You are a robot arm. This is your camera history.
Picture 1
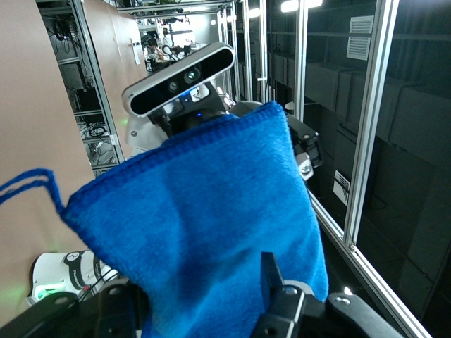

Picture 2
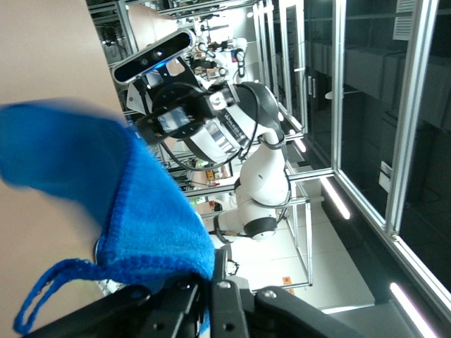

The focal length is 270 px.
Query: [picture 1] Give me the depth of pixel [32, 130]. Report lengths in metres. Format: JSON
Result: {"estimate_m": 0.935}
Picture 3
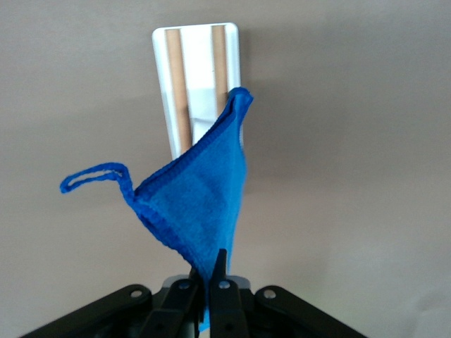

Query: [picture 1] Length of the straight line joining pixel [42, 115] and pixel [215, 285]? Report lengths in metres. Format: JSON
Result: {"estimate_m": 1.147}
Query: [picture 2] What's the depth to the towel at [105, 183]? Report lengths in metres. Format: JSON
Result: {"estimate_m": 0.164}
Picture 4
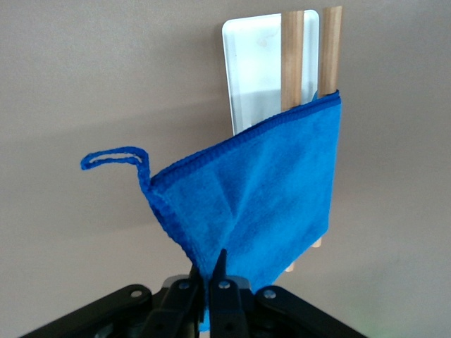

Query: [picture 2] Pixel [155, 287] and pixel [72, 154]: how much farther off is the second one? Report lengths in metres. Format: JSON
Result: {"estimate_m": 0.056}
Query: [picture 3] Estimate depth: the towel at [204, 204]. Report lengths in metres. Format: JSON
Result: {"estimate_m": 0.169}
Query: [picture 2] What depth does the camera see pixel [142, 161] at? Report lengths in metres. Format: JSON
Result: {"estimate_m": 0.159}
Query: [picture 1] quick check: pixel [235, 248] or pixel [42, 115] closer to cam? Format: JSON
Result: {"estimate": "pixel [235, 248]"}
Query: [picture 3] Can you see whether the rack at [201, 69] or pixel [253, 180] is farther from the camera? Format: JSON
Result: {"estimate": "pixel [253, 180]"}
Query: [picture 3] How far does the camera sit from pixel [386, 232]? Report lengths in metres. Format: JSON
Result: {"estimate_m": 0.516}
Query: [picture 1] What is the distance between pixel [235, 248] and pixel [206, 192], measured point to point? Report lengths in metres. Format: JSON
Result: {"estimate_m": 0.033}
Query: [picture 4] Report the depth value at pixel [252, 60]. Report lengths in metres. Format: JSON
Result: {"estimate_m": 0.300}
